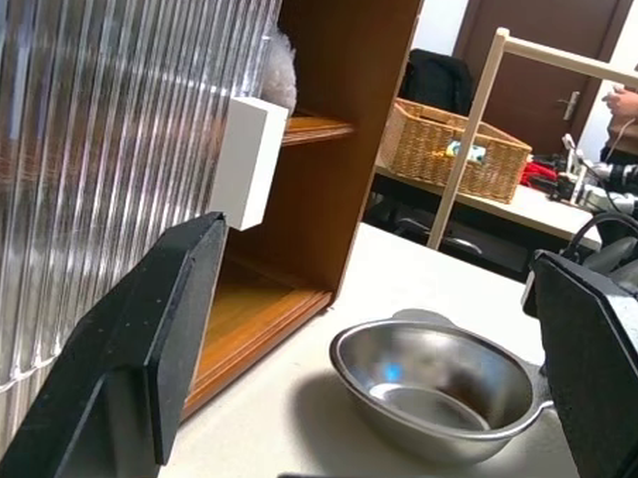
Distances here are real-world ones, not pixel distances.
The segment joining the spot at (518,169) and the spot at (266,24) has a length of 1011mm.
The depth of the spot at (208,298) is 106mm.
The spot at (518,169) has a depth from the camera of 1166mm.
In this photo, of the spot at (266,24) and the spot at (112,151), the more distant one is the spot at (266,24).
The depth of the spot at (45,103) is 171mm.
